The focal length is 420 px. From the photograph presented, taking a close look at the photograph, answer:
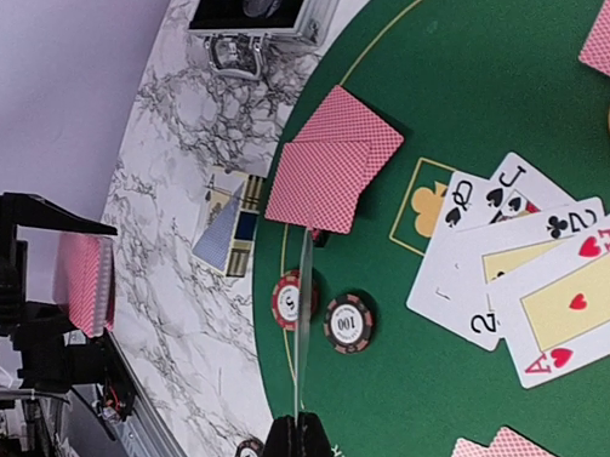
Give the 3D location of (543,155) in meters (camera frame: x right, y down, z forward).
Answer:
(0.130, -0.039, 0.200)

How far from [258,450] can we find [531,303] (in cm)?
25.0

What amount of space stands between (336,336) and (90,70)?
1.871 ft

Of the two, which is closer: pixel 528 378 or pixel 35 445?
pixel 528 378

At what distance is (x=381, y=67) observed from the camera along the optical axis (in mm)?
283

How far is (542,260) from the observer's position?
19.6 cm

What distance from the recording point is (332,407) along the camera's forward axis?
0.28 m

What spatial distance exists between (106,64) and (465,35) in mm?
567

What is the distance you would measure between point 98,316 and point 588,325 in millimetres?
279

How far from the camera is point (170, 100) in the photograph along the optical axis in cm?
51.6

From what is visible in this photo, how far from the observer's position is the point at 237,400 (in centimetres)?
35.4

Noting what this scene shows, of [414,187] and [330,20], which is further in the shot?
[330,20]

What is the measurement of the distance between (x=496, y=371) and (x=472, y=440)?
4.4 cm

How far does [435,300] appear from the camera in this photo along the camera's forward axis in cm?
23.8

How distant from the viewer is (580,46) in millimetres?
185

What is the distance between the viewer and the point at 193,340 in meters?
0.41

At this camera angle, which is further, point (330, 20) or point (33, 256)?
point (33, 256)

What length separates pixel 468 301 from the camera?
0.22m

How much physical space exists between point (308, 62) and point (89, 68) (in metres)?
0.43

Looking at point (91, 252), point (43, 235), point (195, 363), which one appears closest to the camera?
point (91, 252)

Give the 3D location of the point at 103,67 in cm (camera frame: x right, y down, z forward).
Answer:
(-32.3, -26.0, 58.6)

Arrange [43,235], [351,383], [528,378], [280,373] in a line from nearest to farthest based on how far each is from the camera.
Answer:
[528,378] → [351,383] → [280,373] → [43,235]

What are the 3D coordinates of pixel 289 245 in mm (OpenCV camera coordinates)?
(-12, 13, 328)
